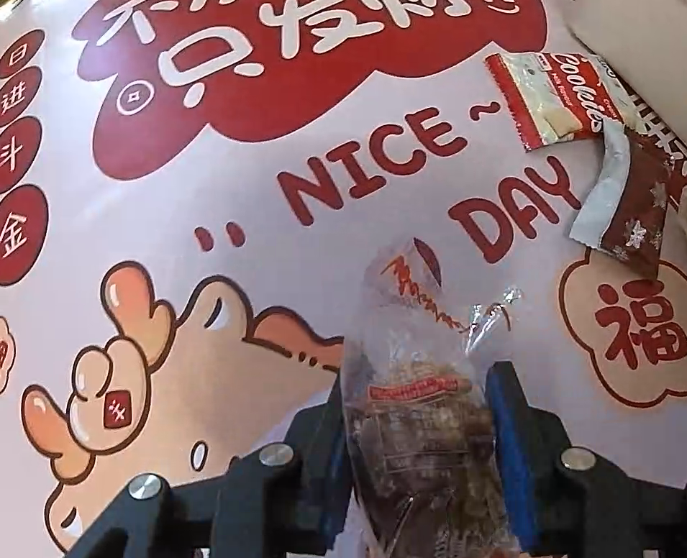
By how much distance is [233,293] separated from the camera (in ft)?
0.594

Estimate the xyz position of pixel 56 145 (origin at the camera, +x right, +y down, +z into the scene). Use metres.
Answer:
(-0.179, -0.077, 0.220)

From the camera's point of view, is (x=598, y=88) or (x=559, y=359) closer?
(x=559, y=359)

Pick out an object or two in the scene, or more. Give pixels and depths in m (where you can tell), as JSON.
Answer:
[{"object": "brown sachet", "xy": [636, 208], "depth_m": 0.175}, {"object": "red cookie pack", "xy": [557, 100], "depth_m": 0.200}, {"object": "bench", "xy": [208, 280], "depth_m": 0.184}, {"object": "clear snack packet", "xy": [424, 423]}]

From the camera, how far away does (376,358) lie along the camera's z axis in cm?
11.0

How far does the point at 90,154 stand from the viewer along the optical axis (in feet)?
0.704

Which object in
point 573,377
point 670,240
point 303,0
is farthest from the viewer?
point 303,0

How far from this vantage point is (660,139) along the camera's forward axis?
0.677 feet

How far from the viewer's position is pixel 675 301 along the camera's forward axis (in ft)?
0.556

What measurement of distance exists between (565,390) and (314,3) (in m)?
0.272

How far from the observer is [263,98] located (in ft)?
0.726

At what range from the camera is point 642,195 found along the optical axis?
17.5cm

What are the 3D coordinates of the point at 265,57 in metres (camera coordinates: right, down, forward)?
(-0.050, -0.127, 0.234)

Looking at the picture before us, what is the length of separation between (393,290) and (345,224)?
70mm

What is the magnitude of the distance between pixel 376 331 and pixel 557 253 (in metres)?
0.111

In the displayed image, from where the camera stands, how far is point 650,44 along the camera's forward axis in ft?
0.604

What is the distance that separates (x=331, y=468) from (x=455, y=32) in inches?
10.15

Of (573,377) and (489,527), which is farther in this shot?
(573,377)
